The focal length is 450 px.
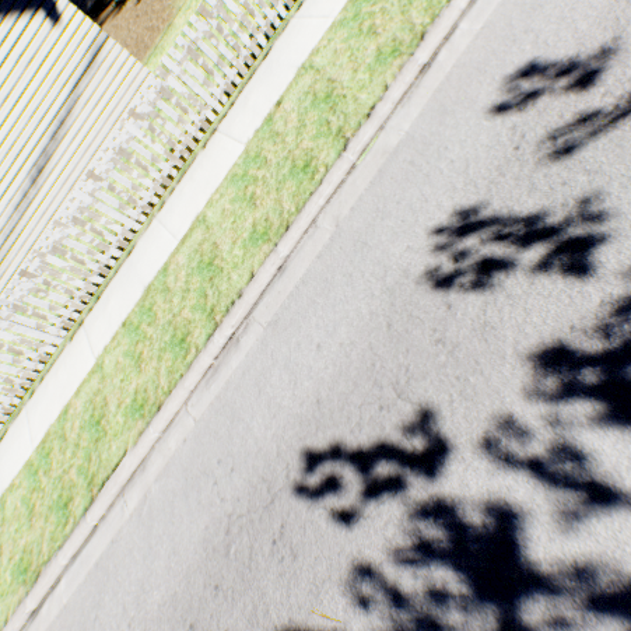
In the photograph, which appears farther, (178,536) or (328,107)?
(328,107)

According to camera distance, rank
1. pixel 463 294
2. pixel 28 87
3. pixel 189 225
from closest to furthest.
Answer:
pixel 463 294, pixel 189 225, pixel 28 87

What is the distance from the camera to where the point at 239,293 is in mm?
5288

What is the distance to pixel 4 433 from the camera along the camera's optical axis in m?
7.73

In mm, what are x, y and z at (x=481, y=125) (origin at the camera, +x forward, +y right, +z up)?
(4241, 1570, 1824)

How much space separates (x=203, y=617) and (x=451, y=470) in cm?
265

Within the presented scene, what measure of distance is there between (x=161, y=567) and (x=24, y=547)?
2811 millimetres

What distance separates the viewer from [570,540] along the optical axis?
2.90 m

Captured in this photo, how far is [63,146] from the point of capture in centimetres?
868

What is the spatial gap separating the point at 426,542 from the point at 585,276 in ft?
7.13

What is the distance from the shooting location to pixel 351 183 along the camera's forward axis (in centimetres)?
499

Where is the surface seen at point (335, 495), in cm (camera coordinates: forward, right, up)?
(385, 14, -146)

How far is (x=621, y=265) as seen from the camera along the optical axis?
320 cm

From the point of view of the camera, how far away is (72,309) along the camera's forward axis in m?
7.62

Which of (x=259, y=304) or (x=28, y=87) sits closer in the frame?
(x=259, y=304)

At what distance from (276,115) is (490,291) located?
4166mm

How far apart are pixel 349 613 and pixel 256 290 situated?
3103 millimetres

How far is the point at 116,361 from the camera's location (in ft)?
20.9

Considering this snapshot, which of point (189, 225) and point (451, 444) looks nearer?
point (451, 444)

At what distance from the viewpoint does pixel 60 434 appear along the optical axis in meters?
6.57

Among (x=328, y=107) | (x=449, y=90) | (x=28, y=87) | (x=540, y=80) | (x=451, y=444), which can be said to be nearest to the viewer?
(x=451, y=444)

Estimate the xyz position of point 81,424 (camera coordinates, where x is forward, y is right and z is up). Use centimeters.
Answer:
(632, -335, -154)

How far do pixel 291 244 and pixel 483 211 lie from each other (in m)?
2.09
